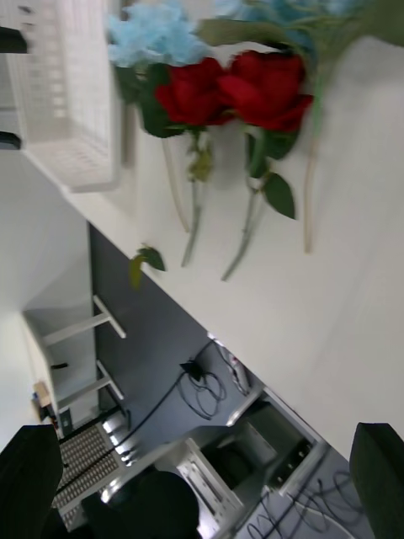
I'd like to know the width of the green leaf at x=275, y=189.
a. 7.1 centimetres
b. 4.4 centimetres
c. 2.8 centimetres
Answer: c
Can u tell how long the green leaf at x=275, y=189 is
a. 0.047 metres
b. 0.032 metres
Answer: a
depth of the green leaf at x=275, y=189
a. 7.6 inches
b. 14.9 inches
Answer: b
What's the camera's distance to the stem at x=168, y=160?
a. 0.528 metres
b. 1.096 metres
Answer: a
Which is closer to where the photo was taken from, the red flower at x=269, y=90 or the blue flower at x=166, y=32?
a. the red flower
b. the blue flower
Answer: a
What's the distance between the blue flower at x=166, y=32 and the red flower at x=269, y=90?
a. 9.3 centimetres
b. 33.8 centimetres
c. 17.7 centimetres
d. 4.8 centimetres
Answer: c
